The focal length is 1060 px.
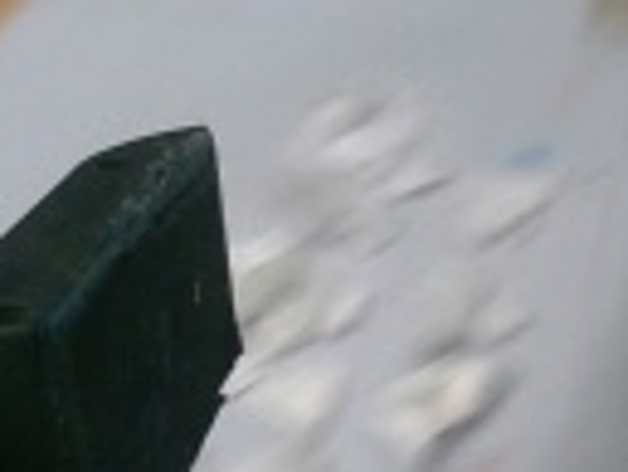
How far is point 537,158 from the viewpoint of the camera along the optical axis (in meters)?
0.293

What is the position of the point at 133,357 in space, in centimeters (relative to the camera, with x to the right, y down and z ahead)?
(-1.4, 1.0, 9.0)

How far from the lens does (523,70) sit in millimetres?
318

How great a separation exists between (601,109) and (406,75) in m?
0.072

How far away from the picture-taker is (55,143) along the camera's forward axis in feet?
1.333

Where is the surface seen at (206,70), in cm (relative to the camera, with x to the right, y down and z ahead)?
(-3.6, -5.9, 39.2)

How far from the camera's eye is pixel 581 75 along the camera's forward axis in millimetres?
306

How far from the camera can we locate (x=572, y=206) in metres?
0.277

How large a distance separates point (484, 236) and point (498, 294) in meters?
0.021

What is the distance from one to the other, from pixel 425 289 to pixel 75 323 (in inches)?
8.21

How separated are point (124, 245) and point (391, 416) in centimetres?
18.3

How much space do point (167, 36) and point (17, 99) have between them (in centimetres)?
6.6

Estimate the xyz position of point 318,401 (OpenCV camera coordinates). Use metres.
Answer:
(0.002, 0.043, 0.277)

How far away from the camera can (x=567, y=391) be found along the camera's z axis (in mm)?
244

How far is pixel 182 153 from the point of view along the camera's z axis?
0.105m

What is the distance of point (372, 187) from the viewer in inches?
12.50

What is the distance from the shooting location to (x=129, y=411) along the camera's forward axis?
0.292 ft
